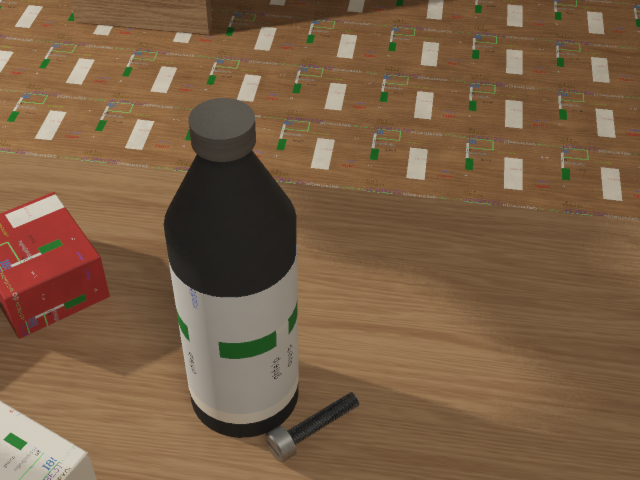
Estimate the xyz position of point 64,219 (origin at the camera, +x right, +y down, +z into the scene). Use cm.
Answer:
(-16.9, -1.4, 62.2)

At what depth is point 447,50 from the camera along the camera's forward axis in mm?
1943

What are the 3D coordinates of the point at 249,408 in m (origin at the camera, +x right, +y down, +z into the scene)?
(-0.040, 0.096, 0.533)

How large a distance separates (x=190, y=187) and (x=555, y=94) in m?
1.518

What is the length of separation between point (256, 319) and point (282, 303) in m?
0.016

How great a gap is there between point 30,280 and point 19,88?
1.360 m

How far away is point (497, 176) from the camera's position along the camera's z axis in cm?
167.5

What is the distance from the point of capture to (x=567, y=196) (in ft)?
5.383

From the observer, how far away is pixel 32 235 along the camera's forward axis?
0.612 meters

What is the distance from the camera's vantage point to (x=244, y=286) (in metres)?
0.458

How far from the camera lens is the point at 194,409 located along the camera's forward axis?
1.851 ft

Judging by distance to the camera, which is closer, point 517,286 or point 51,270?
point 51,270

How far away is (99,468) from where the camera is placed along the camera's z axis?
0.540m

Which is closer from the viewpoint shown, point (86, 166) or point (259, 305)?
point (259, 305)

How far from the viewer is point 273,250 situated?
453mm

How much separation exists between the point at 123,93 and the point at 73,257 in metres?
1.290

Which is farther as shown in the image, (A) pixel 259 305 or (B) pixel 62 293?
(B) pixel 62 293
